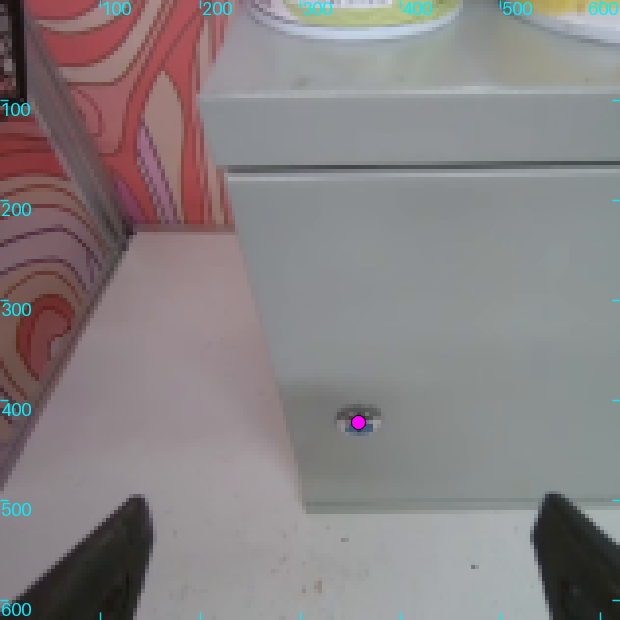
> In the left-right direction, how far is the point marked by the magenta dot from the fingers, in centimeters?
My estimate is 1.1 centimetres right.
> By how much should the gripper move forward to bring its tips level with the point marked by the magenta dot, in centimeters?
The point marked by the magenta dot: 11.2 centimetres.
